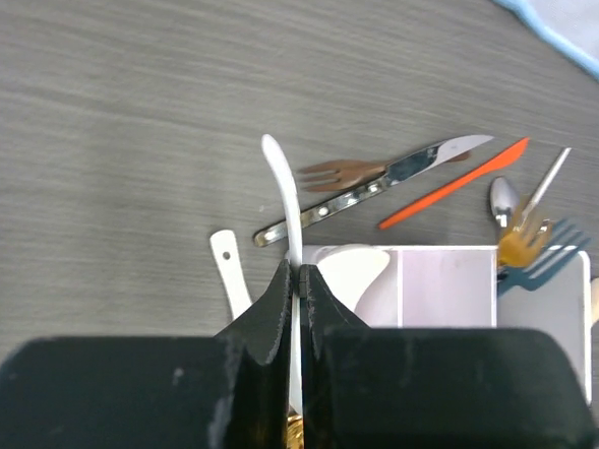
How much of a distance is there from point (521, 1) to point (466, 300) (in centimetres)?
30.7

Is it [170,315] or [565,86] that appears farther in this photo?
[565,86]

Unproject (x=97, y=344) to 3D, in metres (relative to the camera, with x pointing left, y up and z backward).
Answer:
(0.017, -0.010, -0.034)

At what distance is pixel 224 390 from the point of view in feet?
0.108

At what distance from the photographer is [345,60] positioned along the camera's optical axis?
328mm

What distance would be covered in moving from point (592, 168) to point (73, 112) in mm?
483

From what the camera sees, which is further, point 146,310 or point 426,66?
point 426,66

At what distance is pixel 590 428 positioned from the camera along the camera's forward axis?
0.030 m

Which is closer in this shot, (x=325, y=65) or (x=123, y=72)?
(x=123, y=72)

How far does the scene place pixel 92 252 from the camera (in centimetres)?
27.0

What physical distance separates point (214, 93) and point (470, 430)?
299mm

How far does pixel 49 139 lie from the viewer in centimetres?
26.4

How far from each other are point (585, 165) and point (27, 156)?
499mm

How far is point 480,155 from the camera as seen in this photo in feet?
1.205

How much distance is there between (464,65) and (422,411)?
0.398 meters

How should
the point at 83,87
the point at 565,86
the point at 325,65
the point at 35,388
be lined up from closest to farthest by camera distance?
1. the point at 35,388
2. the point at 83,87
3. the point at 325,65
4. the point at 565,86

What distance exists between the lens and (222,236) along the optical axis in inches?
11.42

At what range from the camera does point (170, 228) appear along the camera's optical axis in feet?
0.936

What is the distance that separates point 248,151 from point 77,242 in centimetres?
13.3

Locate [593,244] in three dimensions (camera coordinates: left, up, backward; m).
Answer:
(-0.310, -0.021, -0.409)

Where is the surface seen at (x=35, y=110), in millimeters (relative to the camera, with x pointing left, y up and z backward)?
(172, 75, -262)

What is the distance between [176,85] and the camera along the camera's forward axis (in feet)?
0.946

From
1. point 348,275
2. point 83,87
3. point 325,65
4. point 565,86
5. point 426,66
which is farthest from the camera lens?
point 565,86
